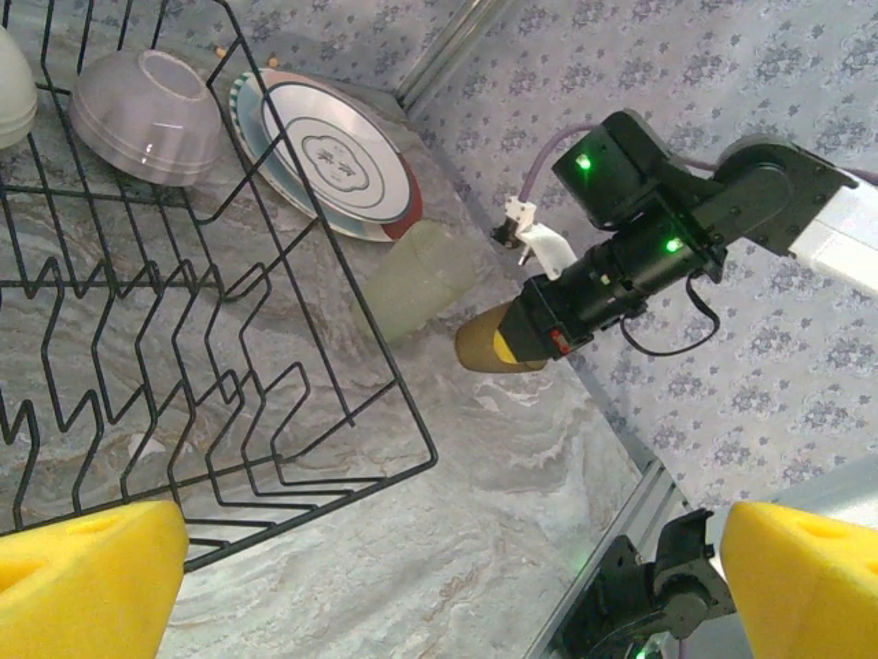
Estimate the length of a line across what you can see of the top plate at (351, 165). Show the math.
True span ≈ 20.8 cm
Opposite edges: (279, 82), (398, 220)
Span in the image = √((398 − 279)² + (220 − 82)²) = 182 px
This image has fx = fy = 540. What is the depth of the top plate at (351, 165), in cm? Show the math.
Distance = focal length × true span ÷ span in the image = 540 × 20.8 ÷ 182 = 61.7 cm
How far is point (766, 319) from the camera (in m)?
0.714
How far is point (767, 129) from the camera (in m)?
0.673
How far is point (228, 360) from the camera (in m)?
0.425
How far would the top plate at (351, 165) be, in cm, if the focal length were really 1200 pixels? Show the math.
Distance = focal length × true span ÷ span in the image = 1200 × 20.8 ÷ 182 = 137.1 cm
